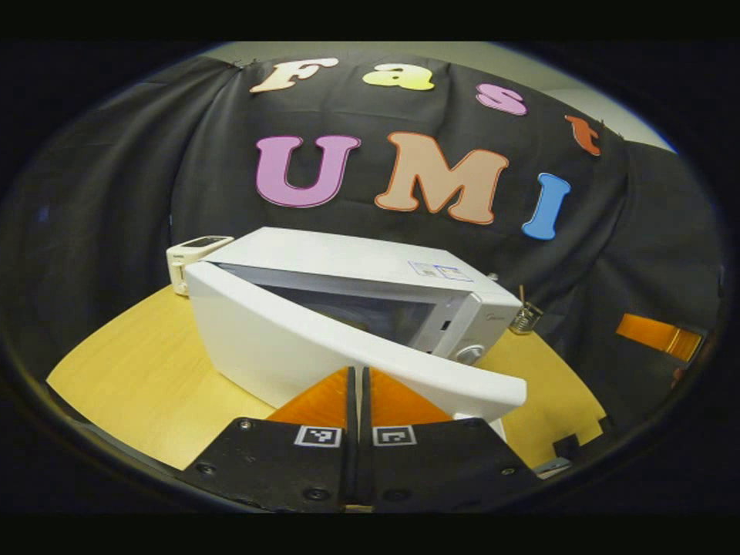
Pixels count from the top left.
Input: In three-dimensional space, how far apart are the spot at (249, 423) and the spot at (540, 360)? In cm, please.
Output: 71.4 centimetres
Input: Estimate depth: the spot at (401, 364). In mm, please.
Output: 143 millimetres
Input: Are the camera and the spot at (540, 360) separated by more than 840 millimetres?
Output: no
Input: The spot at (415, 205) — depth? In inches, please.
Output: 26.2 inches
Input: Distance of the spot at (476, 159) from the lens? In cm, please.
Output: 57.0 centimetres
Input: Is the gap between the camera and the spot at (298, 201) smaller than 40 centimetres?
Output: no
